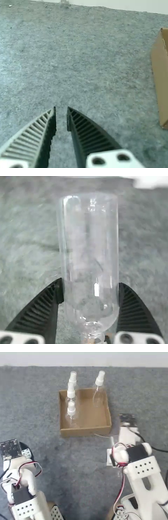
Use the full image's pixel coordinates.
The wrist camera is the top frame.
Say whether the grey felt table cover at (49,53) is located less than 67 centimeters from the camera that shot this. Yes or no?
yes
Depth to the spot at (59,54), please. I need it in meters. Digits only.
0.277
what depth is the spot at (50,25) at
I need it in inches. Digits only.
13.1
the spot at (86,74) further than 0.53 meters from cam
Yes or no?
no
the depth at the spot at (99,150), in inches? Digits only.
3.5
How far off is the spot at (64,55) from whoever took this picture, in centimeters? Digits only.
27.5
